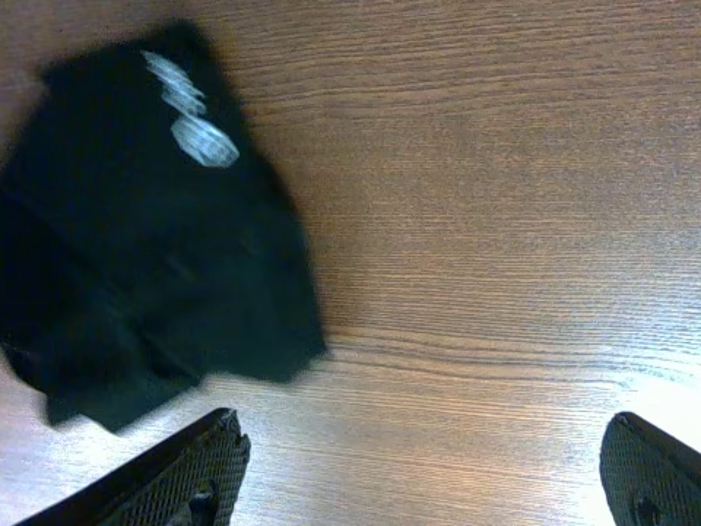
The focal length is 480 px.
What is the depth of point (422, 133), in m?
0.284
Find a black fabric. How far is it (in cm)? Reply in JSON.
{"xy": [136, 284], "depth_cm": 30.0}
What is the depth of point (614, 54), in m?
0.252
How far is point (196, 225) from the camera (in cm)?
29.2
